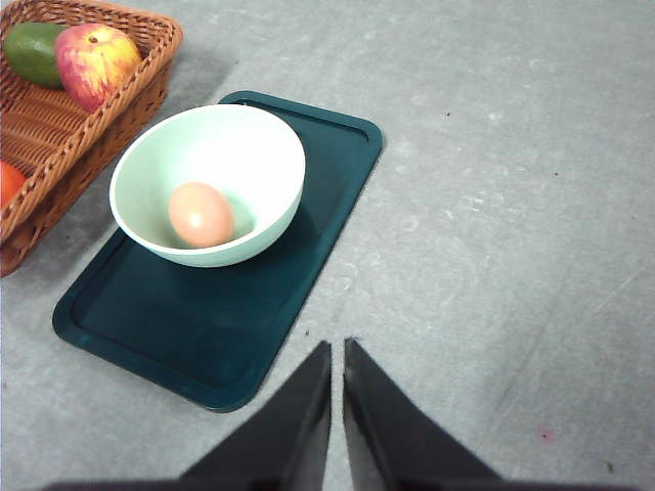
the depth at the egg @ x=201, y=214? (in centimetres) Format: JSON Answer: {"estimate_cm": 32.0}
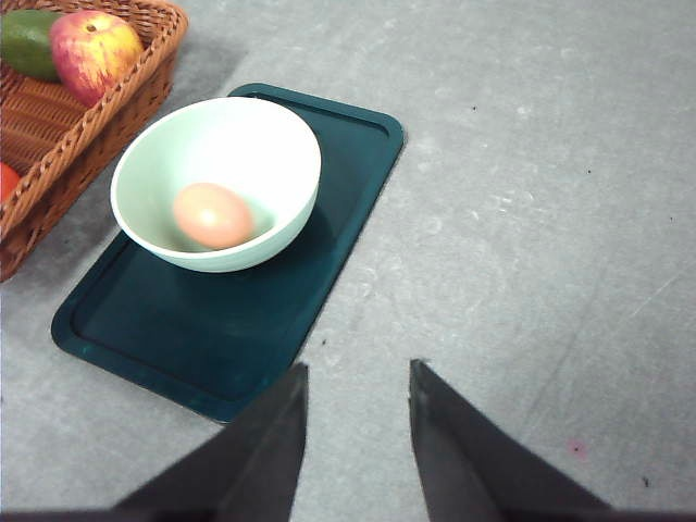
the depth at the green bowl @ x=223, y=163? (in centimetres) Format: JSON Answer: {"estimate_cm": 36.4}
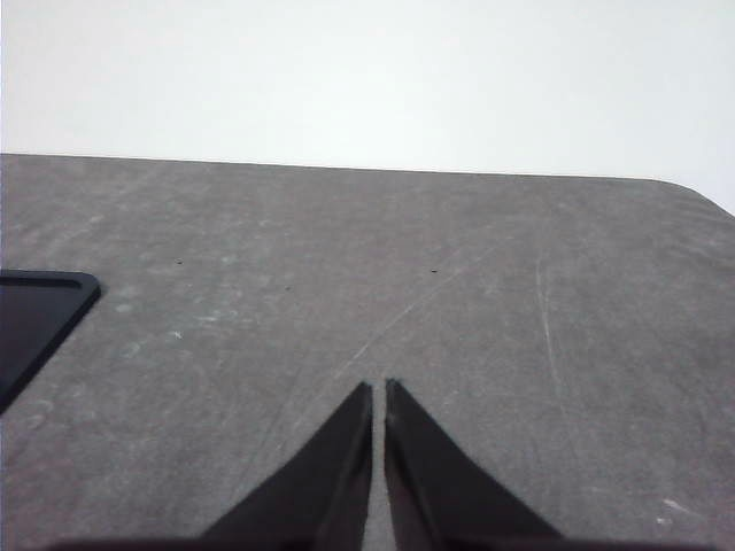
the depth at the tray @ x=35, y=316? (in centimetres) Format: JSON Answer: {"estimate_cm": 37.3}
